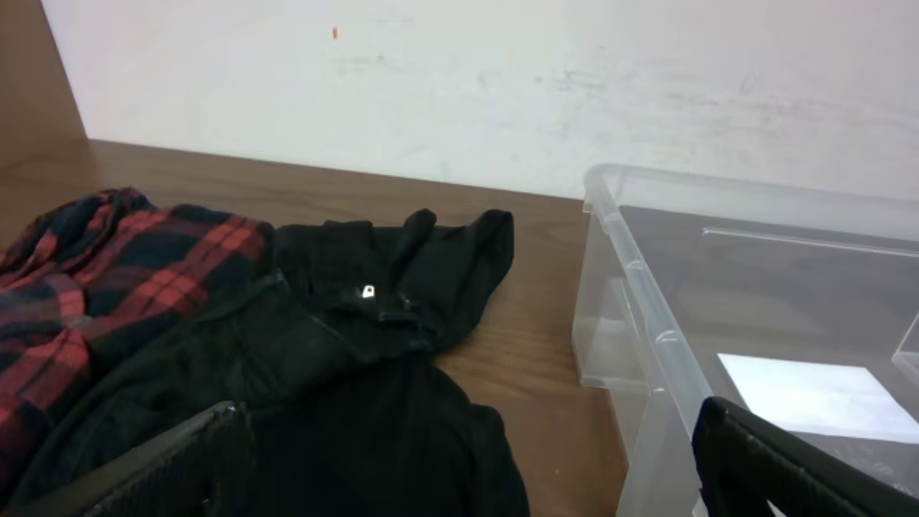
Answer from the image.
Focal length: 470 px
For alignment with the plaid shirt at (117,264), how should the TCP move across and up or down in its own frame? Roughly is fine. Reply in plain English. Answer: The sideways and vertical offset from the gripper's axis to the plaid shirt at (117,264) is 10 inches to the left and 3 inches down.
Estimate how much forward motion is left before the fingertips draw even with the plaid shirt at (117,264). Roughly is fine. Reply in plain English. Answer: Roughly 9 inches.
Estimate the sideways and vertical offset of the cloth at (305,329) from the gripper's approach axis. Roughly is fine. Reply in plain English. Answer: The alignment correction needed for the cloth at (305,329) in gripper coordinates is 3 inches to the left and 3 inches down.
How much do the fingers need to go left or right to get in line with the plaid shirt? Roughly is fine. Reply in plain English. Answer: It comes to 10 inches to the left.
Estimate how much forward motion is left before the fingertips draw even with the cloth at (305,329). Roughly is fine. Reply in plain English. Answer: 6 inches.
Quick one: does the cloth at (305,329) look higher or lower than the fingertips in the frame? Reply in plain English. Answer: In the frame, the cloth at (305,329) appears higher than the fingertips.
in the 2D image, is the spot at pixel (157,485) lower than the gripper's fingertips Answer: Yes.
